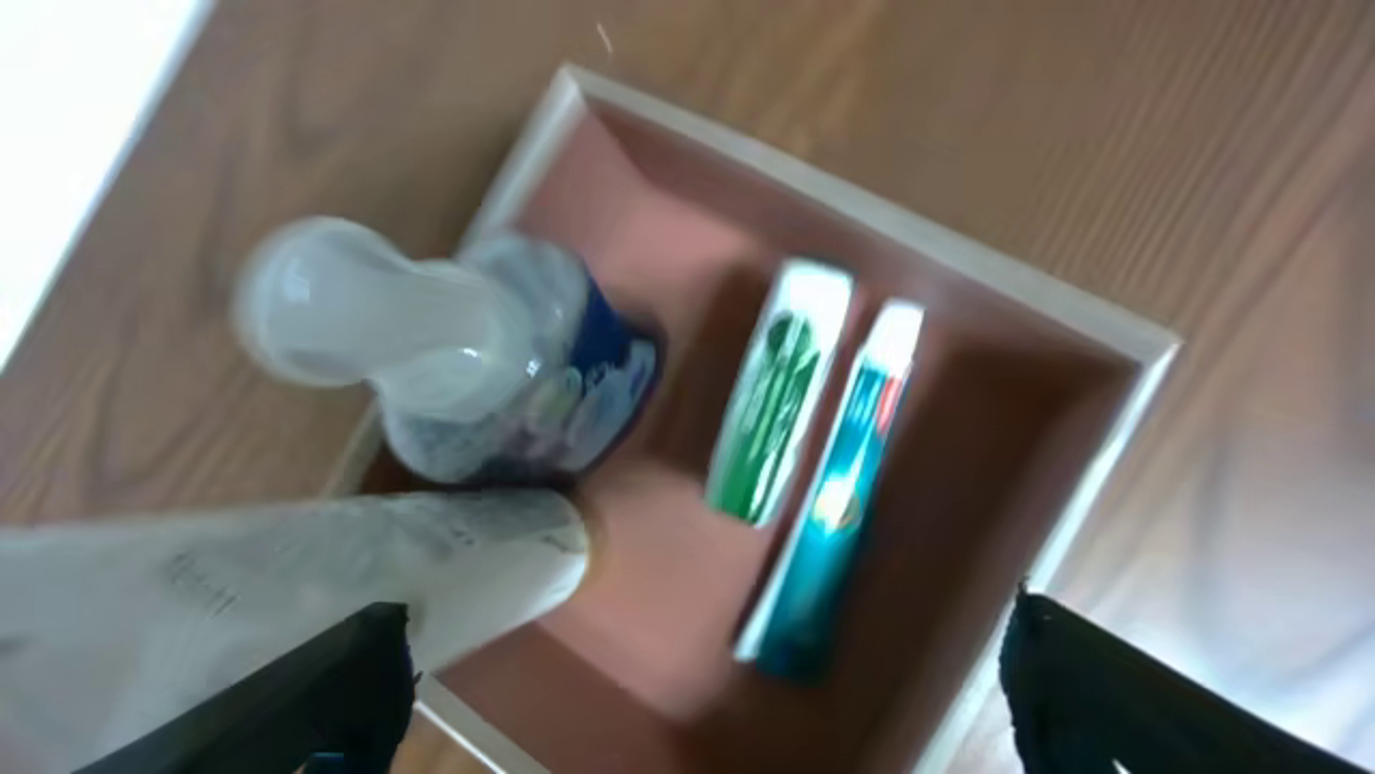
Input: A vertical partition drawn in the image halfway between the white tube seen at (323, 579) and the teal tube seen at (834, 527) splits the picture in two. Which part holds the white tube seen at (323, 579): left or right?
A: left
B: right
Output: A: left
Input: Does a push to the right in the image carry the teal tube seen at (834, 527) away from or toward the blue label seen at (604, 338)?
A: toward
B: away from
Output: B: away from
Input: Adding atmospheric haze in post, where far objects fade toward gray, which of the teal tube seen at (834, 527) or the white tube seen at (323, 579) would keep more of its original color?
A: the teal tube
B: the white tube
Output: B: the white tube
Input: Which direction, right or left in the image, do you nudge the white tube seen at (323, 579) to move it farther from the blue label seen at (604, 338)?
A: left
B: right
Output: A: left
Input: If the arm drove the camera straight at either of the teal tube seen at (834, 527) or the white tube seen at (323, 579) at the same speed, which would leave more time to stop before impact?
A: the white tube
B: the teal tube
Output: B: the teal tube
